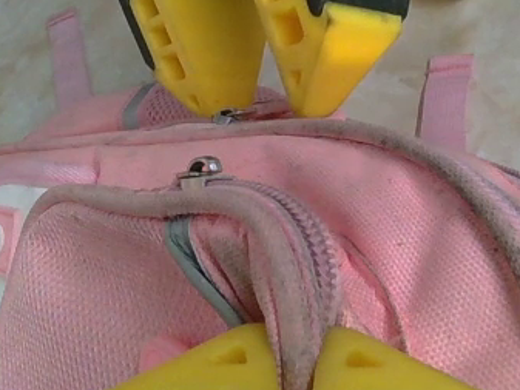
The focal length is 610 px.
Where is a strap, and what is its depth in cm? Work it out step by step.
Position in the image: (449, 73)
Endpoints: (421, 100), (467, 104)
Size in the image = √((467 − 421)² + (104 − 100)²) = 46 px
Physical size ≈ 2.6 cm
Depth = focal length × physical size ÷ size in the image = 610 × 2.6 ÷ 46 = 34.5 cm
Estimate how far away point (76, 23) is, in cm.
50.2
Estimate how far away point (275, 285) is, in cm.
9.0
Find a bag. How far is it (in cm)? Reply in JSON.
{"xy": [87, 250], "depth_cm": 14.9}
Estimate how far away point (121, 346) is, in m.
0.14
